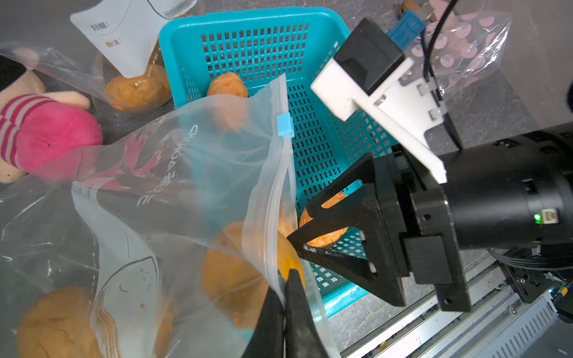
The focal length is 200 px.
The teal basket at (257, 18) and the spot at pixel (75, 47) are 8.0 in apart.
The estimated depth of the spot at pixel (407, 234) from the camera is 4.4 in.
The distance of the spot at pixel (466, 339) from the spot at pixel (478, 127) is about 16.0 in.
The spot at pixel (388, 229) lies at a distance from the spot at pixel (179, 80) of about 9.6 in.
